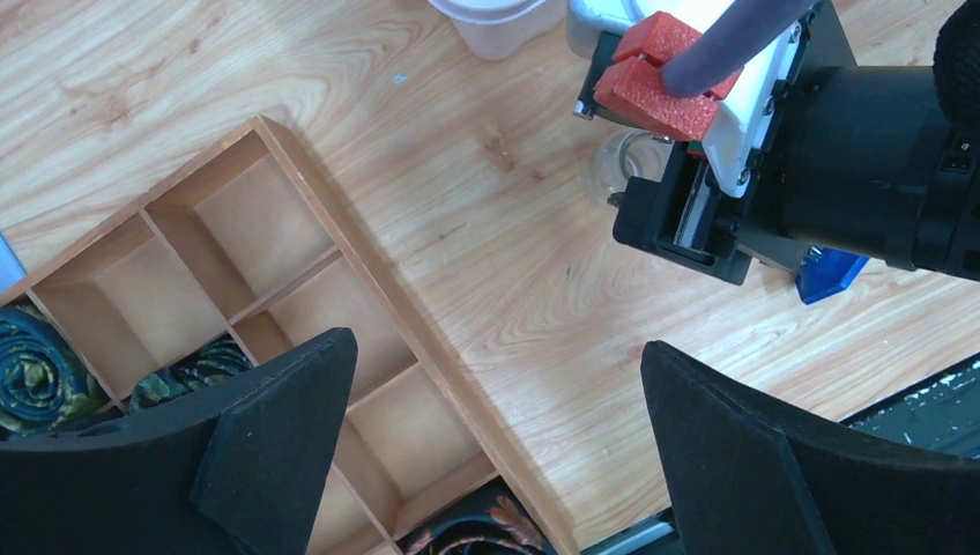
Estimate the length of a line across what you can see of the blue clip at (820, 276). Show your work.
True span ≈ 3.2 cm
Edges: (799, 272), (850, 283)
Apparent span = √((850 - 799)² + (283 - 272)²) = 52 px
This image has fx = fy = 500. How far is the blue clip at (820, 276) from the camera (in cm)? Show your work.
Depth = focal length × true span / apparent span = 500 × 3.2 / 52 = 30.8 cm
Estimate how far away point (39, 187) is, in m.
0.332
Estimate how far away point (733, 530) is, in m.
0.090
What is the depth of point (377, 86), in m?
0.329
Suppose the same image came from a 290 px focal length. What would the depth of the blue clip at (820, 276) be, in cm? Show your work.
Depth = focal length × true span / apparent span = 290 × 3.2 / 52 = 17.8 cm
